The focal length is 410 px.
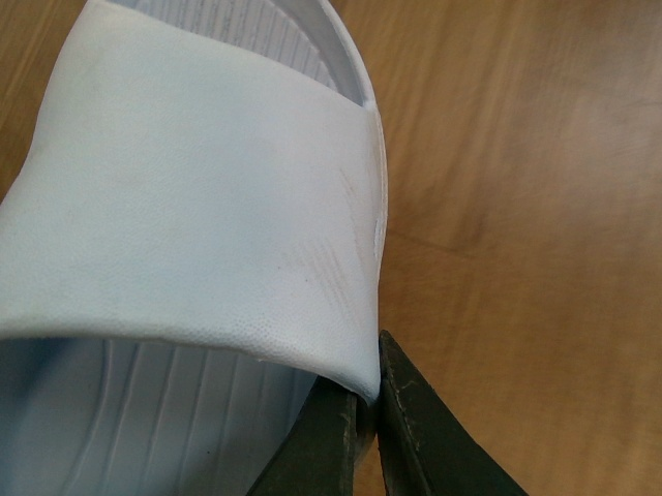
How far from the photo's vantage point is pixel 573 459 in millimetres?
190

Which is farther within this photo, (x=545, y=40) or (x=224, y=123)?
(x=545, y=40)

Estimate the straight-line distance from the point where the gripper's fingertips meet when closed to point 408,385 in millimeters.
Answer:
25

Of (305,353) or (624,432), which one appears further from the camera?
(624,432)

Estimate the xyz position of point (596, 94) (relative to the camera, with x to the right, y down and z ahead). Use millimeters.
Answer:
(150, -90, 231)

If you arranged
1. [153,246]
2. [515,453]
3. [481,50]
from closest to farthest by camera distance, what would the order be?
[153,246] → [515,453] → [481,50]

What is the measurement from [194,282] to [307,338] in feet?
0.07

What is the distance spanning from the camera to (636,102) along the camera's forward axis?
0.23 metres

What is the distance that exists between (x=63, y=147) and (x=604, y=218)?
24.1cm

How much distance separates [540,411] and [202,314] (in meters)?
0.19

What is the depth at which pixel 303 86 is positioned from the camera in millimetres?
95

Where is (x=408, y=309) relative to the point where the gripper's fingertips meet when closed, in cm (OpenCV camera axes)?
(3.1, 0.6, 10.8)

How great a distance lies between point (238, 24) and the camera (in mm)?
109

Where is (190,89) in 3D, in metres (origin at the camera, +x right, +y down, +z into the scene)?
(-0.029, -0.034, 0.084)

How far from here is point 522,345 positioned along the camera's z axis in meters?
0.20

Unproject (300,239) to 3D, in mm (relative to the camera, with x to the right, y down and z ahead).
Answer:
(-6, -3, 78)

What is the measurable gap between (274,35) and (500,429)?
0.19m

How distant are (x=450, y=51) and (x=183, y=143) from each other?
8.32 inches

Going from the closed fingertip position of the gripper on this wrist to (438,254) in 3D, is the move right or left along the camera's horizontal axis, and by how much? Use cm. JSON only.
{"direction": "right", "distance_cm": 4.8}

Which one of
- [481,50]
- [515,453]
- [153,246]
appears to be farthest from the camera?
[481,50]

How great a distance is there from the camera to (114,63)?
0.276 feet

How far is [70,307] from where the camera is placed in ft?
0.20

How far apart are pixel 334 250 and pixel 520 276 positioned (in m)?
0.16

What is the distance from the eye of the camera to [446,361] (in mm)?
201

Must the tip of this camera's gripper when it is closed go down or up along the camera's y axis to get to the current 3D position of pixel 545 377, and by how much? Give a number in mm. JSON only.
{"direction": "down", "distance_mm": 38}

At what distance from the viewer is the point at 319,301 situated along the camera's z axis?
0.244ft
